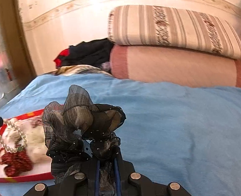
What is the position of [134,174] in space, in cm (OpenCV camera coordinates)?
(1.1, 4.9, 7.2)

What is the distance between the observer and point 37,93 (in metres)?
0.583

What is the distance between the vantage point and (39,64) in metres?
1.101

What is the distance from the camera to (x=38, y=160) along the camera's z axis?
0.730 feet

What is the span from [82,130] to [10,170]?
0.272 metres

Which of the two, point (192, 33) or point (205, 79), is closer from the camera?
point (192, 33)

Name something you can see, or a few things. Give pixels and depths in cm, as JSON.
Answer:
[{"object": "blue sheet", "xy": [180, 130], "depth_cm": 31.1}]

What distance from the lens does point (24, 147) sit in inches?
9.28

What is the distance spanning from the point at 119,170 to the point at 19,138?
37.8 centimetres

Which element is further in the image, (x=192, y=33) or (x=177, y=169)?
(x=192, y=33)

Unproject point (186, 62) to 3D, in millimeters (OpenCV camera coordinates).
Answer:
(326, -181, 554)

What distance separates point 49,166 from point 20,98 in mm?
522

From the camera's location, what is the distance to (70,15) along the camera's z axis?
813 millimetres

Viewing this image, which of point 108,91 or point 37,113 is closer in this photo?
point 37,113

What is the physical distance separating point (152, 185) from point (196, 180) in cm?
21.4

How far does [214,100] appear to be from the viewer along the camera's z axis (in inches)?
16.78

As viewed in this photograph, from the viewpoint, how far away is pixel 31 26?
0.900 m

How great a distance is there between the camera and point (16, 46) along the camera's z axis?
0.814 m
